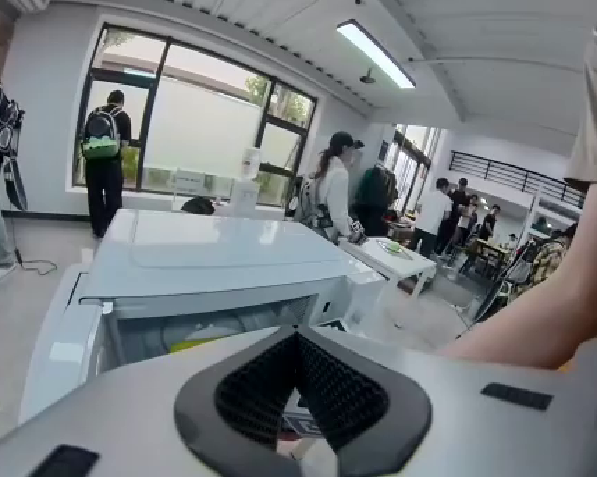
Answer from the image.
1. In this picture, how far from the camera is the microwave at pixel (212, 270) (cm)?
about 26 centimeters
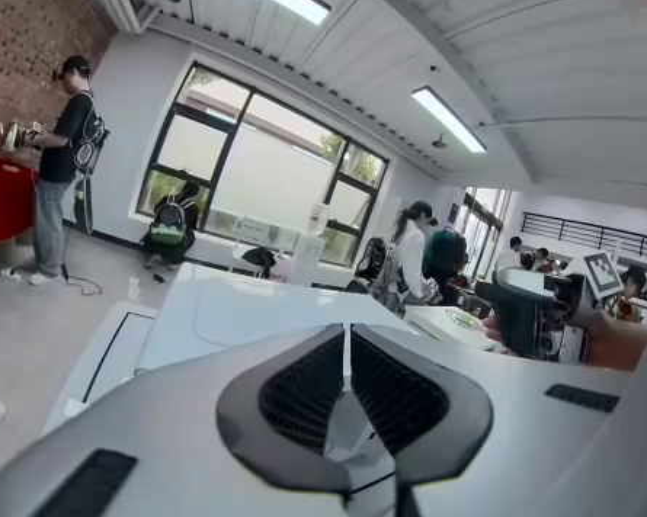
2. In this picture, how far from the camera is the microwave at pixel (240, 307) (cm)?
about 33 centimeters
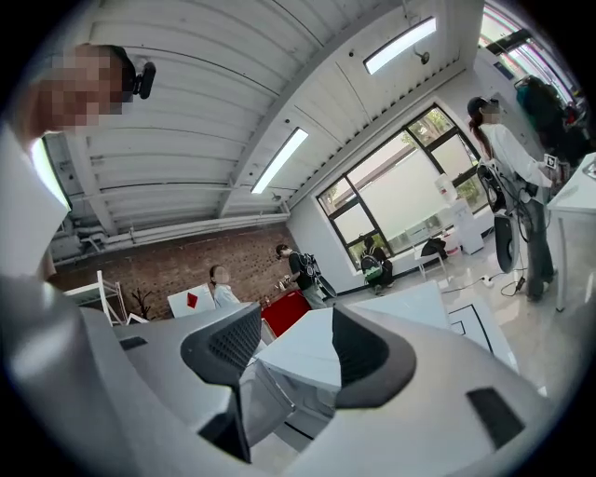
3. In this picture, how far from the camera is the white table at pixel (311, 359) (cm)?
about 23 centimeters
